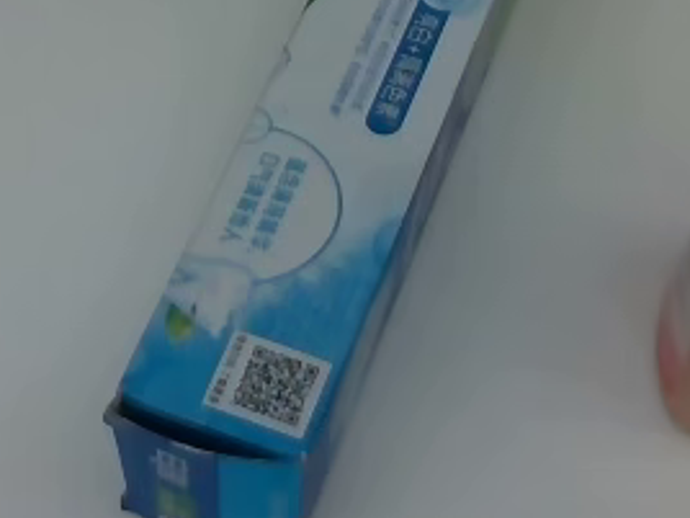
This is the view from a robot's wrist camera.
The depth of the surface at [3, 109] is 0.42 metres.
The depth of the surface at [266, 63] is 0.43 metres.
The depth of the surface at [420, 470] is 0.37 metres.
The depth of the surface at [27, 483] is 0.37 metres.
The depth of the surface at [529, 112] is 0.43 metres.
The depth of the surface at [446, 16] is 0.37 metres.
